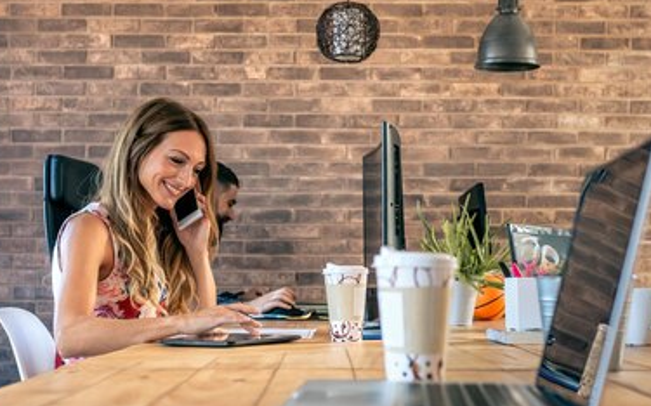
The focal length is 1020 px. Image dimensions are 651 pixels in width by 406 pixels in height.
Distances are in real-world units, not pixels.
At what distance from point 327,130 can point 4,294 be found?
67.8 inches

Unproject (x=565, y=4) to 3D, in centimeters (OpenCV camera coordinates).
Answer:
(116, -97, 489)

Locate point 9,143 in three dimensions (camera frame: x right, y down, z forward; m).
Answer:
(-1.51, -0.29, 5.04)

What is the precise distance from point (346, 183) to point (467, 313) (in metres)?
2.51

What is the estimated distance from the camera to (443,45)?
193 inches

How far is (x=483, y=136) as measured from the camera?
489 cm

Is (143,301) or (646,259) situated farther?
(646,259)

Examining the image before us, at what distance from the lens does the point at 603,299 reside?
0.90m

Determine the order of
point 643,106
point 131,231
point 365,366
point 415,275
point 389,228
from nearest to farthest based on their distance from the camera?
point 415,275 < point 365,366 < point 389,228 < point 131,231 < point 643,106

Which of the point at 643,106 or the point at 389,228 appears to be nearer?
the point at 389,228

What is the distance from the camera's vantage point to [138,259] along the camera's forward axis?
8.81 ft

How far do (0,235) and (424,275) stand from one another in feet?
14.2

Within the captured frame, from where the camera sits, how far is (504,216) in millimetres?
4873

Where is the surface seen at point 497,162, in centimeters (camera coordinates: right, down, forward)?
(83, -20, 488)

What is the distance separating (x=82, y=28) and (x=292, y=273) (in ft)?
5.11

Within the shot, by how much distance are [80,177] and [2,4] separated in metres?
2.03

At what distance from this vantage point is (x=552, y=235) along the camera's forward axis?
202cm

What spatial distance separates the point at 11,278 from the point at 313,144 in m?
1.57

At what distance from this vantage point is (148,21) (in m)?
5.01

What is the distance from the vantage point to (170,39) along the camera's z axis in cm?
500

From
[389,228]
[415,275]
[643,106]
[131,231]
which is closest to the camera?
[415,275]

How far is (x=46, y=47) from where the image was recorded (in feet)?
16.6
